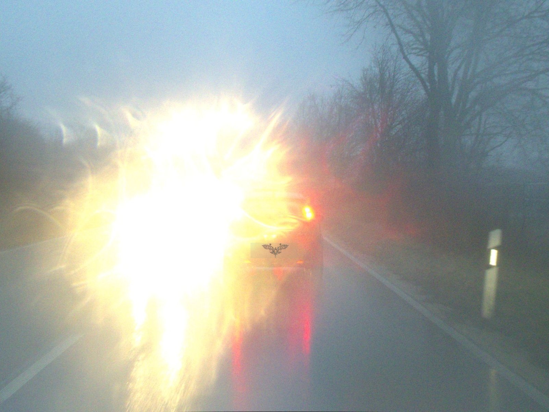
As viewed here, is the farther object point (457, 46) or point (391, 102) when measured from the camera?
point (391, 102)

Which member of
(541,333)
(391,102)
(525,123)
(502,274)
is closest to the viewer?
(541,333)

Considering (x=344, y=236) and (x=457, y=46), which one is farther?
(x=457, y=46)

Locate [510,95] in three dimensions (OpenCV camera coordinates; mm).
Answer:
(5894, -2731, 29401)

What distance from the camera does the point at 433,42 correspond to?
3056cm

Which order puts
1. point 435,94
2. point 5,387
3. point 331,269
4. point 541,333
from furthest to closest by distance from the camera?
1. point 435,94
2. point 331,269
3. point 541,333
4. point 5,387

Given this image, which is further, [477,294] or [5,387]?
[477,294]

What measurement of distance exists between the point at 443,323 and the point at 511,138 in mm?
15802

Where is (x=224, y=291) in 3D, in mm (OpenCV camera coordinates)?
(-775, 1325, 18399)

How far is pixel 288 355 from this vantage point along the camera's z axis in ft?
60.5

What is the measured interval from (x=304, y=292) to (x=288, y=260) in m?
0.55

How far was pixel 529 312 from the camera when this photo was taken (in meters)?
15.0

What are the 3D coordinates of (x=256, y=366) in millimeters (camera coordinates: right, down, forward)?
(-288, 2518, 18525)

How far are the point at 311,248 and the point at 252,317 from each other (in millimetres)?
1433

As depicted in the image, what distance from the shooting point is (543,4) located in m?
28.5

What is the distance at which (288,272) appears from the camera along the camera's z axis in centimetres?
1848

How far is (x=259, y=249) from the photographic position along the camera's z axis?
18.5 m

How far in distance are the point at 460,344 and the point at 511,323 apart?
66cm

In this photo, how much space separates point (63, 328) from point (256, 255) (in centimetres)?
632

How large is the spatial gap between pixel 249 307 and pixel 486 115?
43.6 ft

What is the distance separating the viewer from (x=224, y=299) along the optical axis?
724 inches

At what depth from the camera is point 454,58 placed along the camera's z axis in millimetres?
30198

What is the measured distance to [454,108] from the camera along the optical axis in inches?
1198
